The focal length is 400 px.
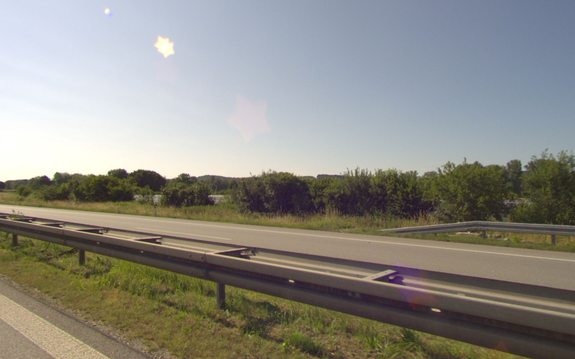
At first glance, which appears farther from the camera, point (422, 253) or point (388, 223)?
point (388, 223)

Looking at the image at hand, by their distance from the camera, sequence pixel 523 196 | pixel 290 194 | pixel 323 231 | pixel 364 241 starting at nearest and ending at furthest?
1. pixel 364 241
2. pixel 323 231
3. pixel 523 196
4. pixel 290 194

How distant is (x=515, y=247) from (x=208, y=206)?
3061 centimetres

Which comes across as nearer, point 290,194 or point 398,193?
point 398,193

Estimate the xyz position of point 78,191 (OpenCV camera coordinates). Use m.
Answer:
(-28.96, 1.59, 55.16)

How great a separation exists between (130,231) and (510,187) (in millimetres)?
20796

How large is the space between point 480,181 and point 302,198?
552 inches

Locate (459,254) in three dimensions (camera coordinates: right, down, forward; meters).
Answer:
(4.66, 1.97, 11.02)

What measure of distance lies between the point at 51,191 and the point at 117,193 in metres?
23.2

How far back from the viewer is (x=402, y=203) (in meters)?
26.1

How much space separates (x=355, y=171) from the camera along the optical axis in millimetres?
30148

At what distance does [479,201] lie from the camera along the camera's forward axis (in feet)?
71.9

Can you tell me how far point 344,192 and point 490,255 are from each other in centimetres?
1880

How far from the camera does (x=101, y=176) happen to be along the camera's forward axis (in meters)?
54.8

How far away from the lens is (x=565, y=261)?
10002mm

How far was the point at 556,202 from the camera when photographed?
70.5 ft

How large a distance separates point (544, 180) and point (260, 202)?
21.5 metres

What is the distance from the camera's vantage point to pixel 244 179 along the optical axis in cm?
3609

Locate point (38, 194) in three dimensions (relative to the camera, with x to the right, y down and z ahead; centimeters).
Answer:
(-4629, 274, 7377)

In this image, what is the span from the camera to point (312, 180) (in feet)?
115

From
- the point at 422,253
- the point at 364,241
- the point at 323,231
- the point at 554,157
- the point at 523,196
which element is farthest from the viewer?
the point at 523,196

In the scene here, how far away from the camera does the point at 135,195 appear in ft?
179

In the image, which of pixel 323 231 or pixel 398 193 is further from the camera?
pixel 398 193
